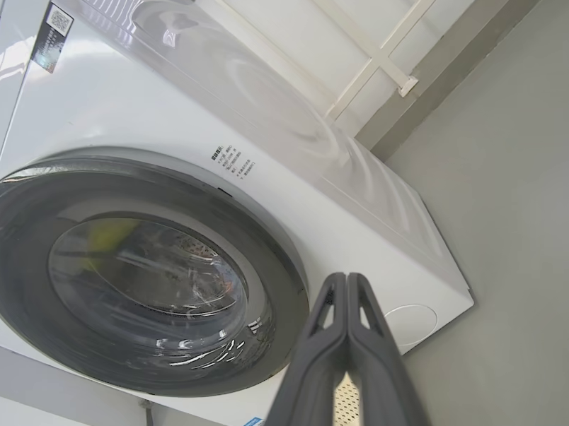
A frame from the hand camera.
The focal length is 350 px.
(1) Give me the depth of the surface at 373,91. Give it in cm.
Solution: 107.8 cm.
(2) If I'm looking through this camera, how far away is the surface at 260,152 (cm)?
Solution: 42.4 cm.
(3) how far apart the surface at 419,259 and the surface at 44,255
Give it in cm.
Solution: 53.9 cm.
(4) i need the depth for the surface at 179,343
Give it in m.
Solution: 0.649 m.
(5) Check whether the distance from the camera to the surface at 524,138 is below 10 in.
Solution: No.
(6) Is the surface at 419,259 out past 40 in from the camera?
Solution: No.
